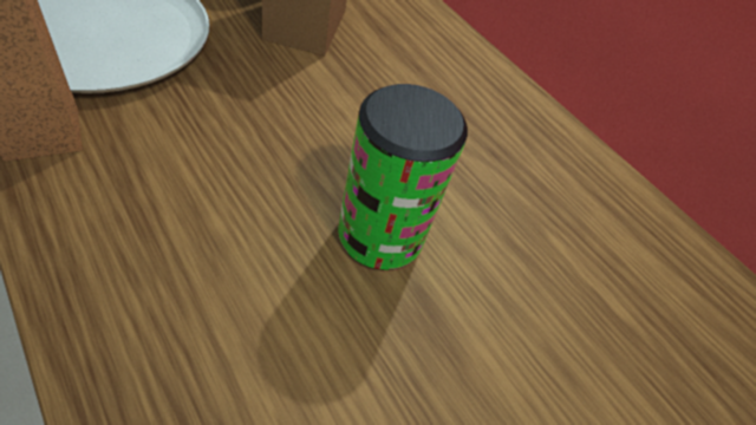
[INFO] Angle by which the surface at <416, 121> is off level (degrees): 0
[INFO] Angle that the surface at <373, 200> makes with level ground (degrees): 90
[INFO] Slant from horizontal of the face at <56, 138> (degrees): 90
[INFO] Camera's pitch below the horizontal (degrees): 50
